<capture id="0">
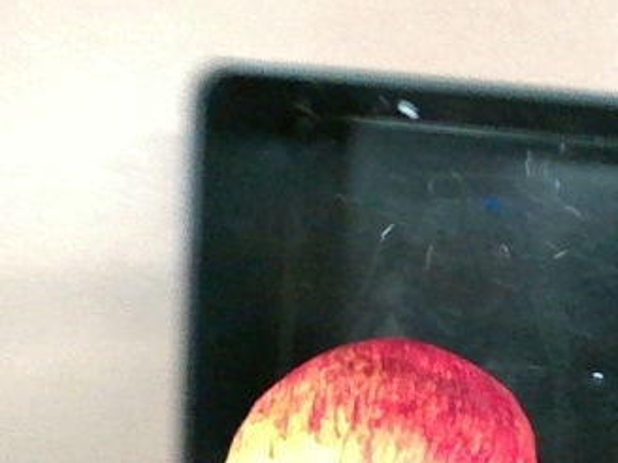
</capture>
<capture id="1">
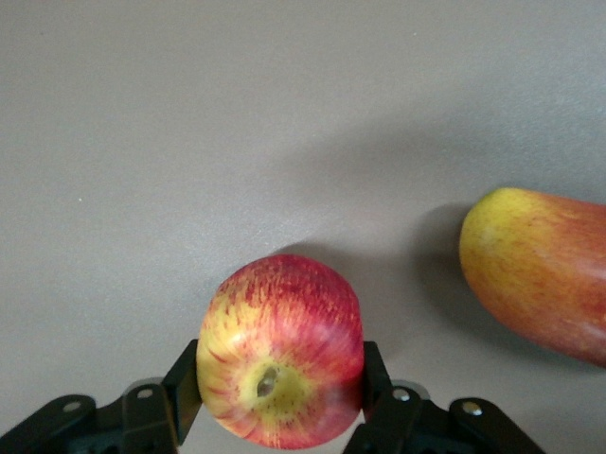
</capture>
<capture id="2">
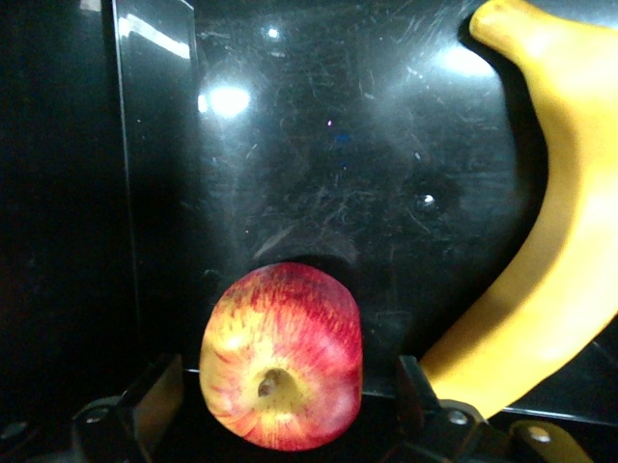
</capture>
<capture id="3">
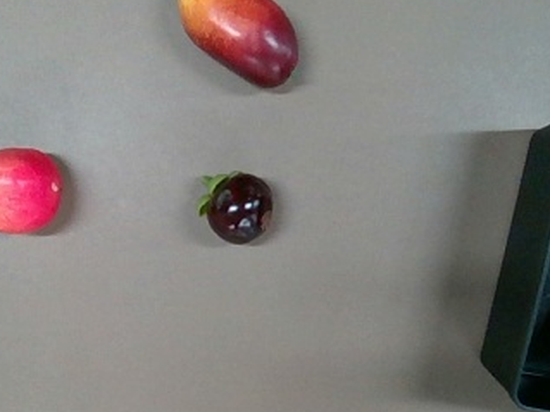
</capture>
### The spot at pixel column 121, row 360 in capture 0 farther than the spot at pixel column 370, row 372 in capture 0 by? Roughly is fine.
~10 in

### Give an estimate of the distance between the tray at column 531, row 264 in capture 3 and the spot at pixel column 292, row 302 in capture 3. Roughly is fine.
~8 in

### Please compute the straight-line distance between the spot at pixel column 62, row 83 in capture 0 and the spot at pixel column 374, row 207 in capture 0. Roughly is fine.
~6 in

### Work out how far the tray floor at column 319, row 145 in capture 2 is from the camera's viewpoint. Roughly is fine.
~7 in

